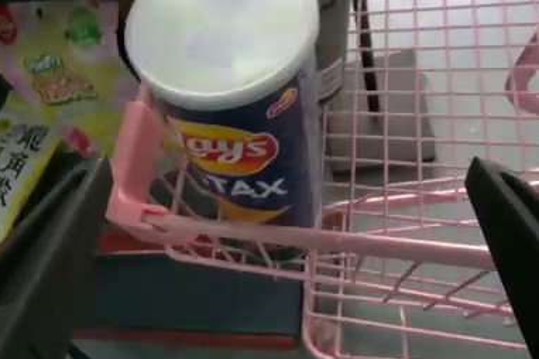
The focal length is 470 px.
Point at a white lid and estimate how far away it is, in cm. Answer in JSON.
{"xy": [223, 16], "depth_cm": 16.1}
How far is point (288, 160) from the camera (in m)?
0.205
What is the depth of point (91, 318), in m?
0.927
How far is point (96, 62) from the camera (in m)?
0.392
